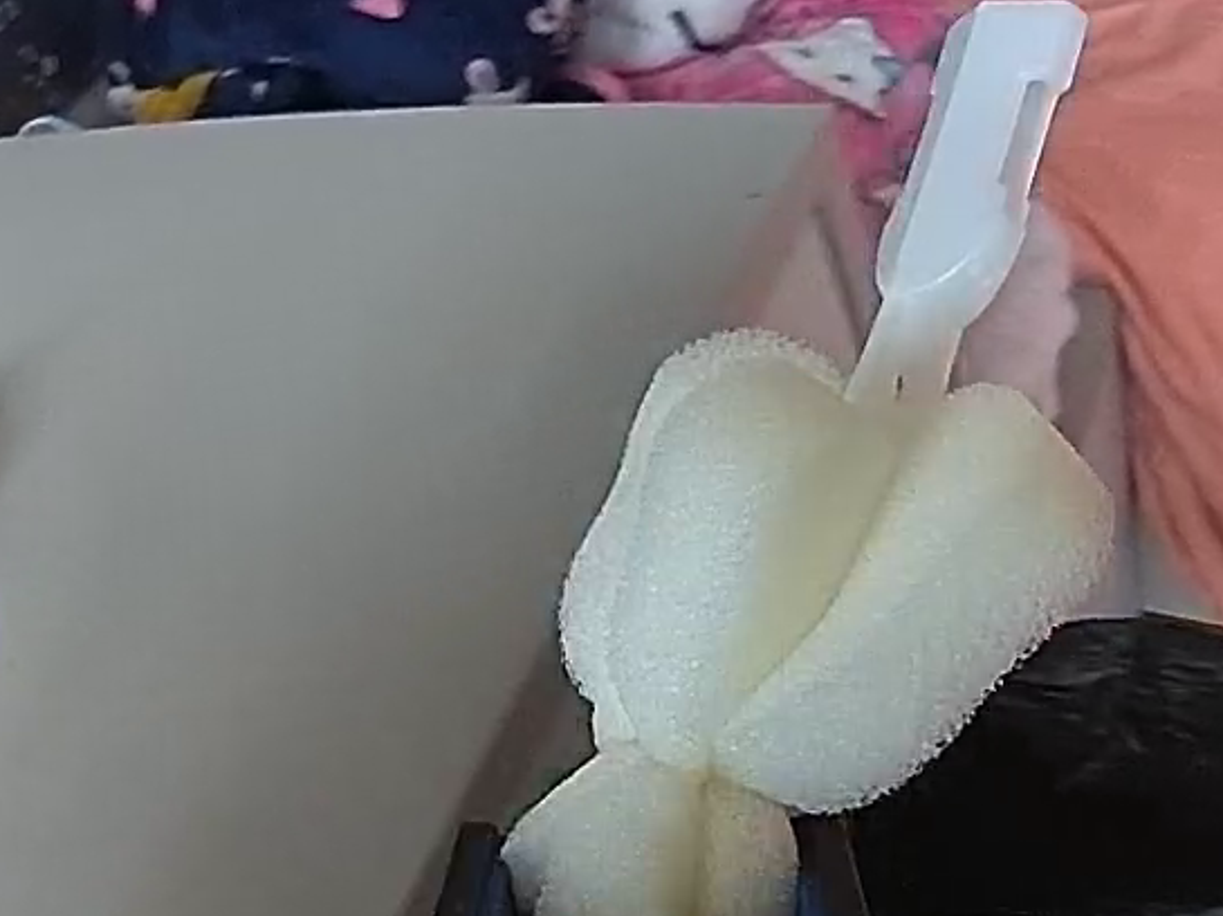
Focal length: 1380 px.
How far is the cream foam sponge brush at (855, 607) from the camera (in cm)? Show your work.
Real size ~ 3.9 cm
Endpoints: (616, 481), (995, 681)
Size in the image = sqrt((995 - 616)**2 + (681 - 481)**2) = 429 px
Depth = focal length * real size / size in the image = 1380 * 3.9 / 429 = 12.5 cm
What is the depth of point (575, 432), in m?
0.310
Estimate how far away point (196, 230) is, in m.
0.426
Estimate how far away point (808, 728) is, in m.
0.116
